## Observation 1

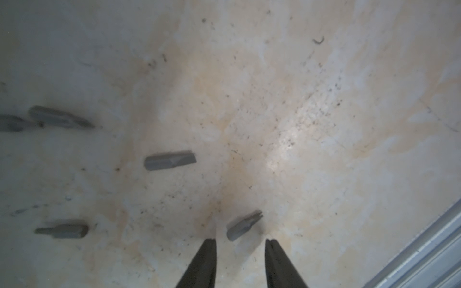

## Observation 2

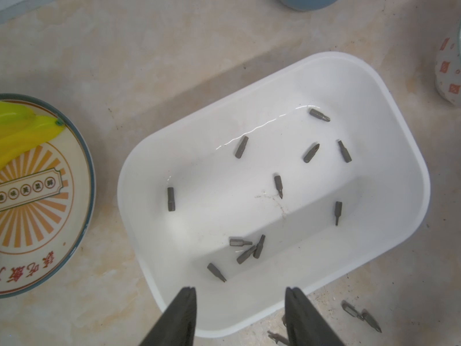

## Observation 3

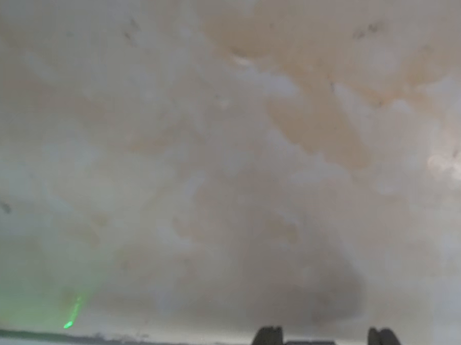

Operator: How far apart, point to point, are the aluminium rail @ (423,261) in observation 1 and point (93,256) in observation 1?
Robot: 9 inches
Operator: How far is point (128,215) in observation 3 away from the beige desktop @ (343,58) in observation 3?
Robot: 3 inches
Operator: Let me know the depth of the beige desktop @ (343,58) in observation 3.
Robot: 3 inches
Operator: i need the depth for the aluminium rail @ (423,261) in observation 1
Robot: 5 inches
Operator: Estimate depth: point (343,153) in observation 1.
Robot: 4 inches
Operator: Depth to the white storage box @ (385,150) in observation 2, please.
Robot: 7 inches
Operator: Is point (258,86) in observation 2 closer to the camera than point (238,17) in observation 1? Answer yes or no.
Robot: no
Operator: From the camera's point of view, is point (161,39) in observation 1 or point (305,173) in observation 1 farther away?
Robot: point (305,173) in observation 1
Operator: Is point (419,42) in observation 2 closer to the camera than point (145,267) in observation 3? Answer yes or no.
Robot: no
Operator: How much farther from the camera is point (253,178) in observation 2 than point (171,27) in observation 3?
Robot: 5 inches
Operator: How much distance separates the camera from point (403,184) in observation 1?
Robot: 4 inches
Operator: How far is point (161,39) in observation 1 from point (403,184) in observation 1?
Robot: 6 inches
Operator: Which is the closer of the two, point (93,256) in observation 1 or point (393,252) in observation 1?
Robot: point (93,256) in observation 1
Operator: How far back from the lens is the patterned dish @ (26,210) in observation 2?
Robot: 8 inches
